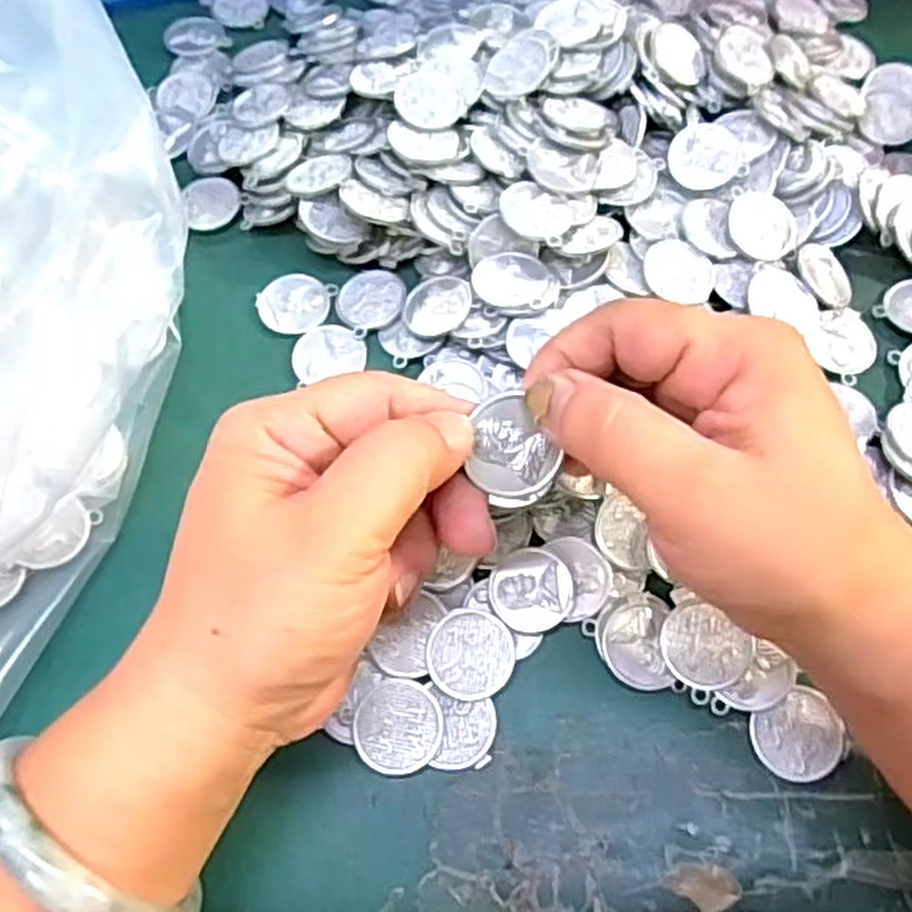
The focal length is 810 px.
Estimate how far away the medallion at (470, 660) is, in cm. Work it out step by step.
Opposite edges: (470, 608), (470, 701)
Physical size ≈ 3.1 cm
Size in pixels = 701 - 608 = 93 px
Depth = focal length × physical size / size in pixels = 810 × 3.1 / 93 = 27.0 cm
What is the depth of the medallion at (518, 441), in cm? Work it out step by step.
Opposite edges: (511, 391), (511, 502)
Physical size ≈ 3.1 cm
Size in pixels = 502 - 391 = 111 px
Depth = focal length × physical size / size in pixels = 810 × 3.1 / 111 = 22.6 cm
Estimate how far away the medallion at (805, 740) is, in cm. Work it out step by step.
Opposite edges: (778, 704), (826, 777)
Physical size ≈ 2.9 cm
Size in pixels = √((826 - 778)² + (777 - 704)²) = 87 px
Depth = focal length × physical size / size in pixels = 810 × 2.9 / 87 = 27.0 cm
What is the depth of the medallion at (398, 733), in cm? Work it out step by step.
Opposite edges: (398, 678), (398, 776)
Physical size ≈ 3.2 cm
Size in pixels = 776 - 678 = 98 px
Depth = focal length × physical size / size in pixels = 810 × 3.2 / 98 = 26.4 cm
